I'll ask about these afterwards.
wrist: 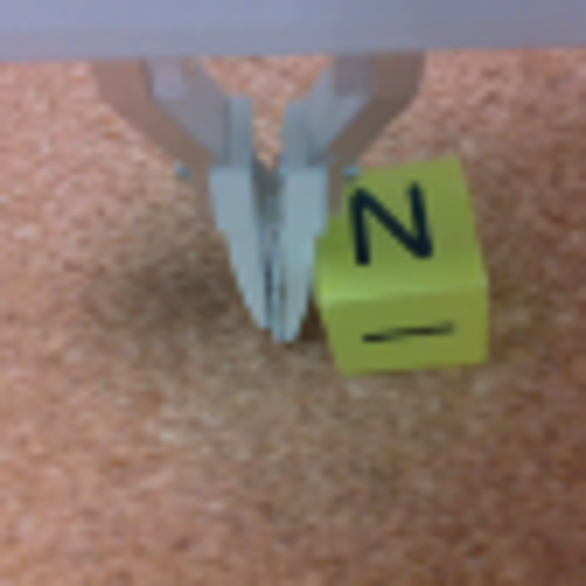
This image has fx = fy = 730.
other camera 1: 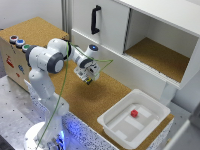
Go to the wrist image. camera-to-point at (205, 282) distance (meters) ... 0.200
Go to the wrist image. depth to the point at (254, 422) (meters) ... 0.176
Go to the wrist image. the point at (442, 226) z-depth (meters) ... 0.220
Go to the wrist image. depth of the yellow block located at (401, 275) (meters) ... 0.215
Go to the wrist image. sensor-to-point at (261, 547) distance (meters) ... 0.161
